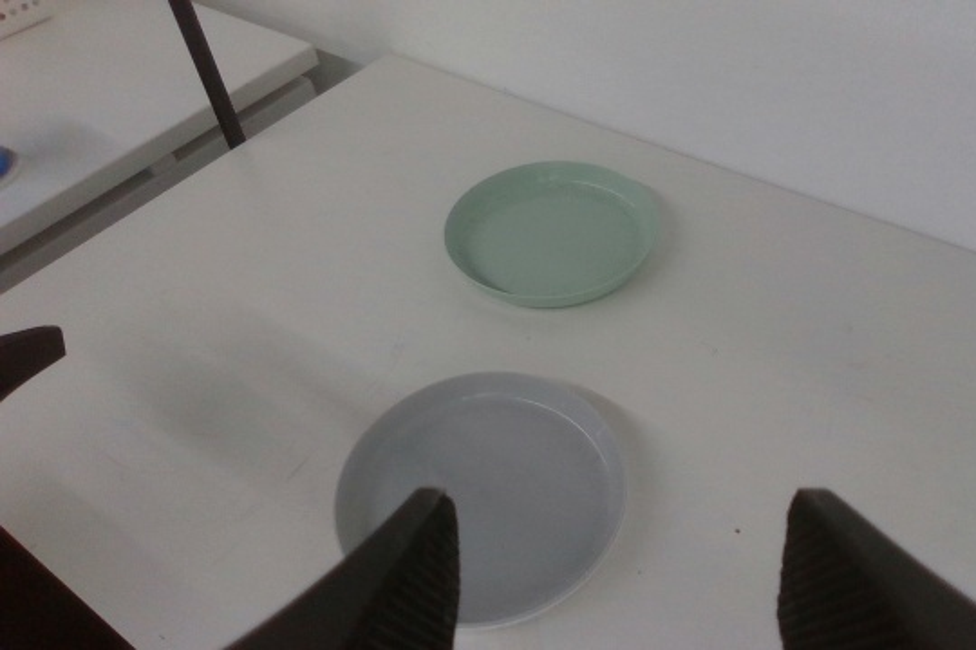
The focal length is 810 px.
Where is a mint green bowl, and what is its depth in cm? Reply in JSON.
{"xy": [552, 226], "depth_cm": 71.5}
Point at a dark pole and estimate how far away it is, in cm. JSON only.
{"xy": [199, 47], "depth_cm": 78.0}
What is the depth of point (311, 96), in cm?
105.7
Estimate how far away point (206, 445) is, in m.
0.577
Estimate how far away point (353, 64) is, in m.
1.013
